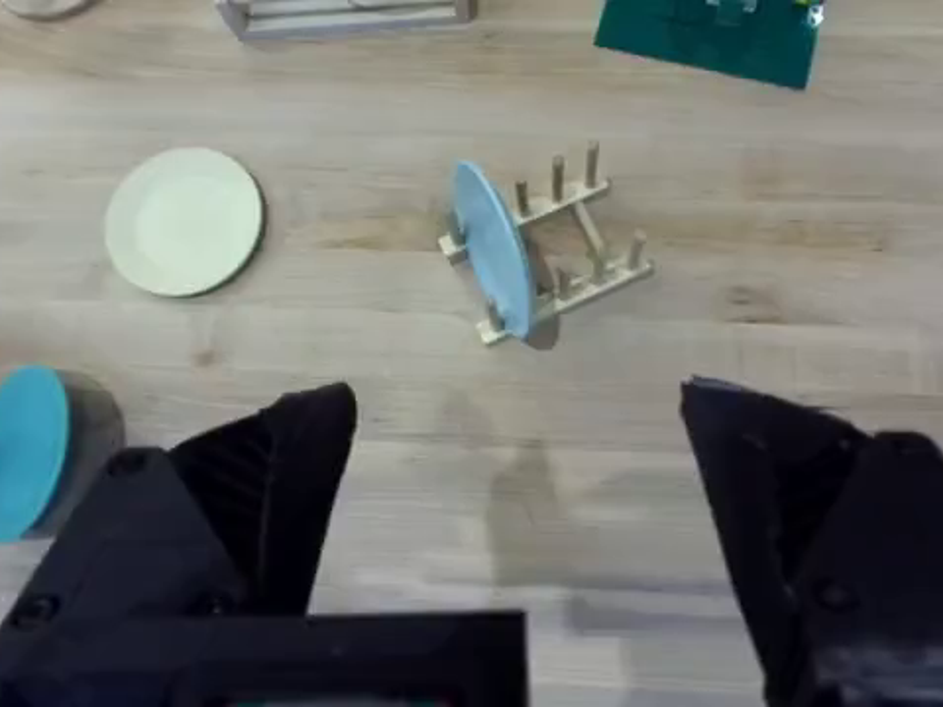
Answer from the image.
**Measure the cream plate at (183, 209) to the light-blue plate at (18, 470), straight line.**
20.8 centimeters.

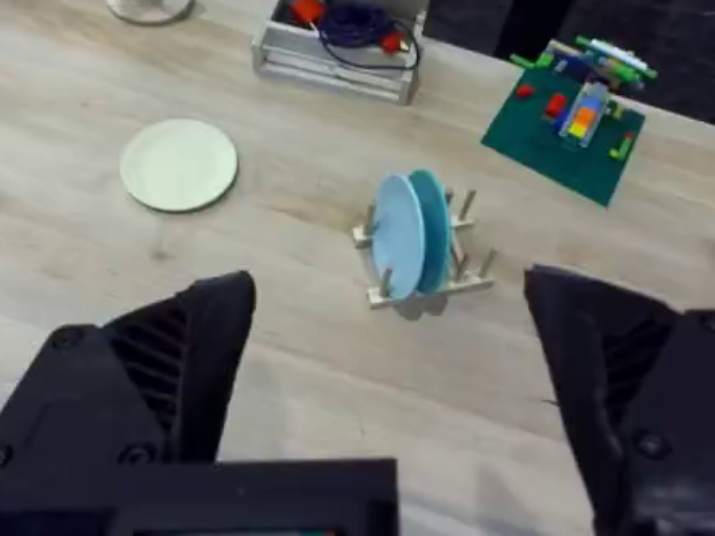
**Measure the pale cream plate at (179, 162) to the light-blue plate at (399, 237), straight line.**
25.7 centimeters.

